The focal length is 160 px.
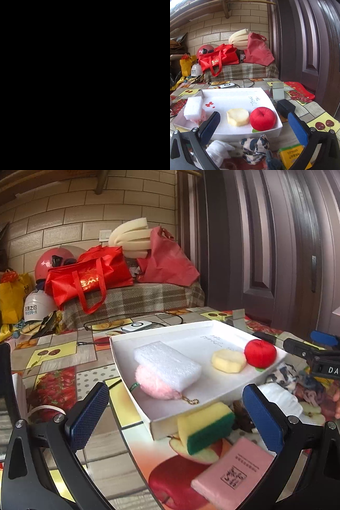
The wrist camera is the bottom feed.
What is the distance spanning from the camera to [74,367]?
300 millimetres

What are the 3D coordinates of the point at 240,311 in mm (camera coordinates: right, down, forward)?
(213, -86, 450)

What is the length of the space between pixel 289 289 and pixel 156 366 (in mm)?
720

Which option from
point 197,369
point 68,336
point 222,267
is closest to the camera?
point 197,369

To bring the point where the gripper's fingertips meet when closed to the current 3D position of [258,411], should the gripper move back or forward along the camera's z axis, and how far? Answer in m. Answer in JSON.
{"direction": "back", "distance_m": 0.052}

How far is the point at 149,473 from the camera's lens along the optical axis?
120mm

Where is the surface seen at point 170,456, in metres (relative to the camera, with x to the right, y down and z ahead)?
(0.000, 0.125, 0.140)

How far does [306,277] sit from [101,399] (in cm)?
67.9

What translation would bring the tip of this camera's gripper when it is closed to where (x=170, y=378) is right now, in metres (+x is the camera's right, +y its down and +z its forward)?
(-0.004, 0.008, 0.051)

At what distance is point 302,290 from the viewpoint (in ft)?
1.408

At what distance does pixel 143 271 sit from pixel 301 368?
79.8 centimetres

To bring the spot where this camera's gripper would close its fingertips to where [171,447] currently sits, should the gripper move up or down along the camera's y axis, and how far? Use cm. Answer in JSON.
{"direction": "down", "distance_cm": 8.4}

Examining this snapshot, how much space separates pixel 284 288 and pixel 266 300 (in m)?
0.136

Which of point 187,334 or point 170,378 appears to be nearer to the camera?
point 170,378

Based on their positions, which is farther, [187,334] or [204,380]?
[187,334]

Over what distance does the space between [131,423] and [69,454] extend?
154mm

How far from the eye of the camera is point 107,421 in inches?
7.16

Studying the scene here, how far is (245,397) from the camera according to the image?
0.323 ft

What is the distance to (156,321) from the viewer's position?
1.917 ft

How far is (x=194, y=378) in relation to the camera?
0.195 m

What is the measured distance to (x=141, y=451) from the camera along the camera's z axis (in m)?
0.145

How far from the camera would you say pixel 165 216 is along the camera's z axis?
92.0 cm

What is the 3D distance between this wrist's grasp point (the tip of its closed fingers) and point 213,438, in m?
0.079

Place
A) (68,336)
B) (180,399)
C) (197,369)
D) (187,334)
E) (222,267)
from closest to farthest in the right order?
(197,369), (180,399), (187,334), (68,336), (222,267)

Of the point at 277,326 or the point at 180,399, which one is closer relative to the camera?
the point at 180,399

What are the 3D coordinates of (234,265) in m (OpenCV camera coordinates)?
(0.382, -0.449, 0.840)

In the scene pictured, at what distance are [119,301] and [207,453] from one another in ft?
2.210
